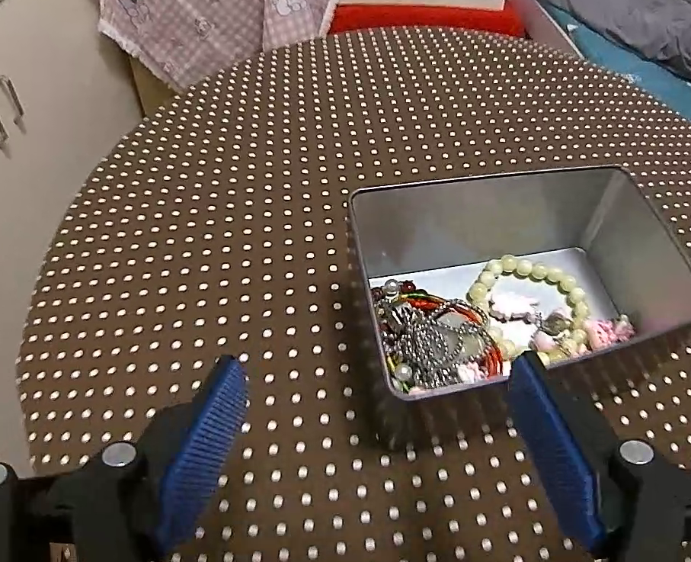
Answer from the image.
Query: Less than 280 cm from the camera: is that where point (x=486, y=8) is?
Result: yes
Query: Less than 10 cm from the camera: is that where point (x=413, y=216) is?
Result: no
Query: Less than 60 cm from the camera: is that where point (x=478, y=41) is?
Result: yes
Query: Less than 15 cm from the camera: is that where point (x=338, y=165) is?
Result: no
